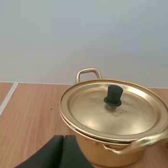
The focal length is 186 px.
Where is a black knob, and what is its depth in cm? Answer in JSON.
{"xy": [113, 95], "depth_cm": 27.3}
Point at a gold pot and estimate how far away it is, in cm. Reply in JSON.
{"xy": [116, 126], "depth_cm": 24.5}
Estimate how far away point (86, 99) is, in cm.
30.2
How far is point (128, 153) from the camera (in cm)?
22.7
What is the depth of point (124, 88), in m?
0.345
